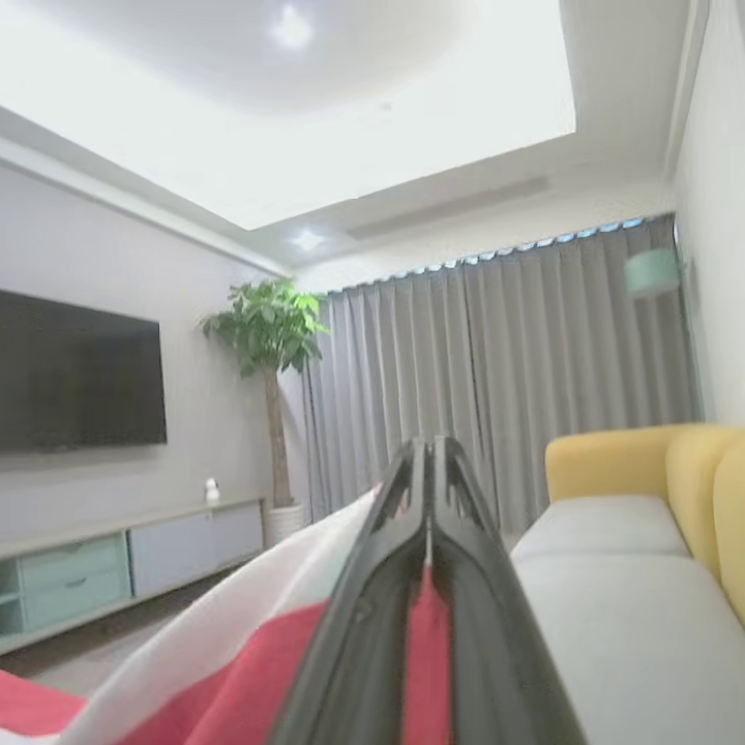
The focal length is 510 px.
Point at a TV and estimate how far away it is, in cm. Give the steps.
Location: (26, 374)
Edge pixels: (23, 295), (30, 450)
Size in pixels = √((30 - 23)² + (450 - 295)²) = 155 px
Real size ≈ 71.3 cm
Depth = focal length · real size / size in pixels = 510 · 71.3 / 155 = 234.6 cm
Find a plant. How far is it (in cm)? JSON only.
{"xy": [270, 327], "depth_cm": 353.9}
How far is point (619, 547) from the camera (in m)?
1.626
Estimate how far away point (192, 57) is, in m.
2.099
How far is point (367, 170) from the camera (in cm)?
307.3
